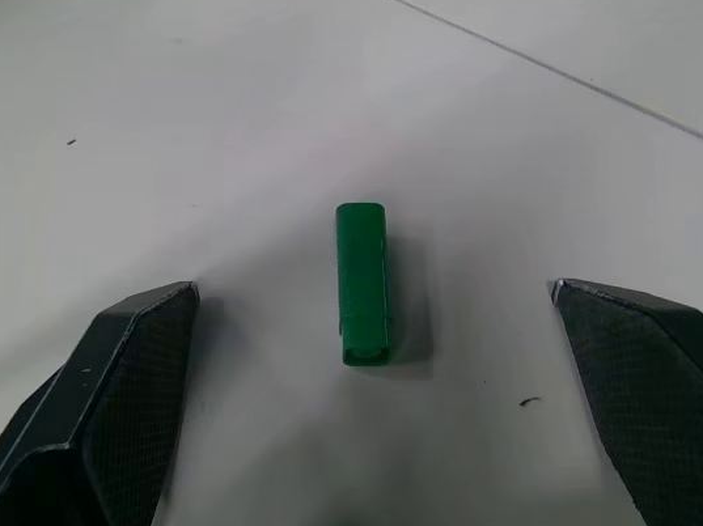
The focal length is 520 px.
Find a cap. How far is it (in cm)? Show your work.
Position in the image: (363, 283)
Opposite edges: (359, 204), (367, 366)
Span in pixels = sqrt((367 - 359)^2 + (366 - 204)^2) = 162 px
Physical span ≈ 3.3 cm
Distance from the camera = focal length * physical span / span in pixels = 520 * 3.3 / 162 = 10.6 cm
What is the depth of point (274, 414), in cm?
9.8
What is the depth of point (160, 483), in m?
0.077
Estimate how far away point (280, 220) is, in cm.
12.1
